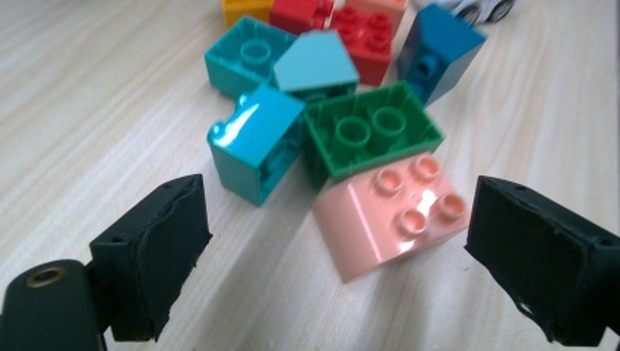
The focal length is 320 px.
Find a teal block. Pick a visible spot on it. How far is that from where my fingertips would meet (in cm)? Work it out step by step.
Where the fingertips would meet: pixel (337, 196), depth ≈ 11.4 cm
Teal block: pixel (246, 51), depth ≈ 14.2 cm
Forward = object depth − fingertip depth = 14.2 − 11.4 = 2.8 cm
Right of the fingertips ≈ -3.8 cm
Down from the fingertips ≈ -6.3 cm
Straight-line distance = √(forward² + right² + down²) = √(2.8² + (-3.8)² + (-6.3)²) = 7.9 cm
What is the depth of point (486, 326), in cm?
11.5
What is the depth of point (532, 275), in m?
0.068
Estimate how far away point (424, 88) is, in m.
0.150
